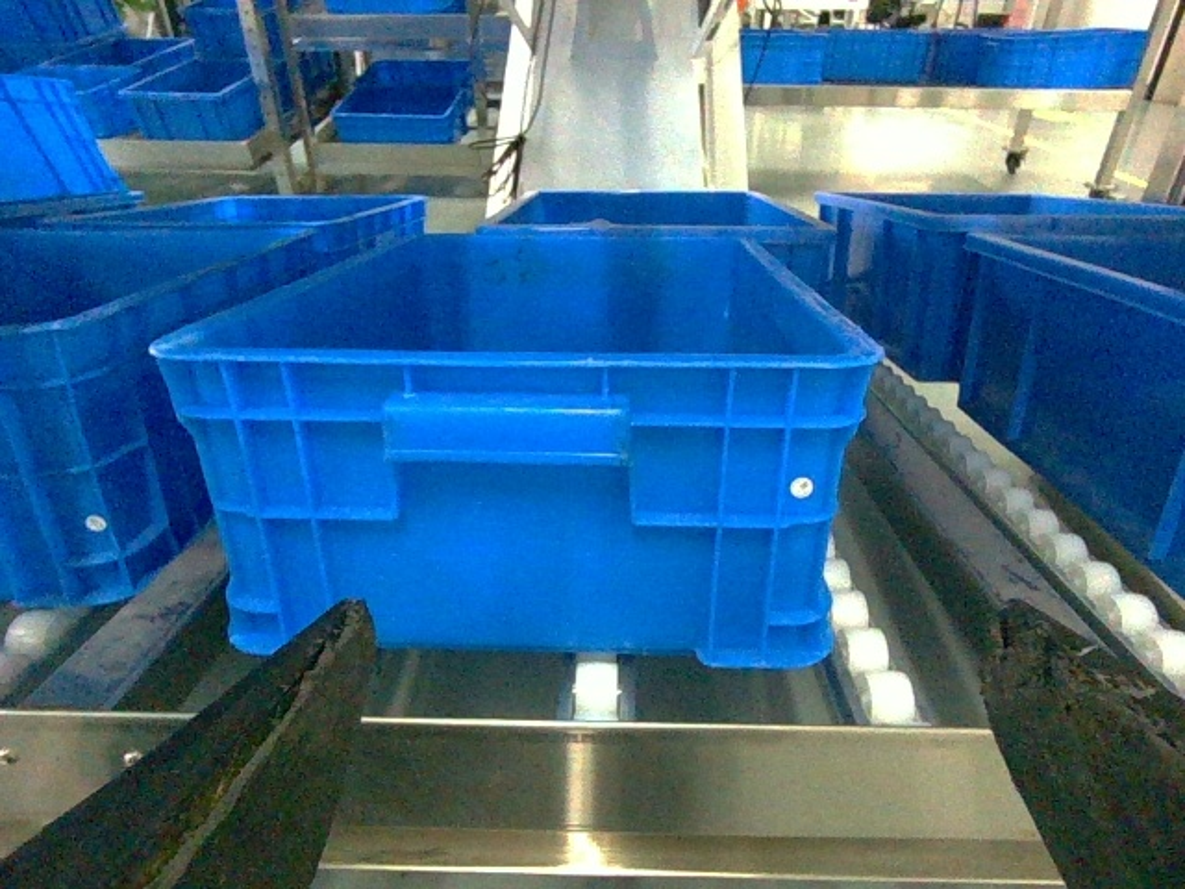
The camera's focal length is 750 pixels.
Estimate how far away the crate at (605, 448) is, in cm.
33.4
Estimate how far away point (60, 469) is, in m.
0.39
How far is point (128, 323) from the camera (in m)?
0.41
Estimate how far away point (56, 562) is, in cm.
40.7
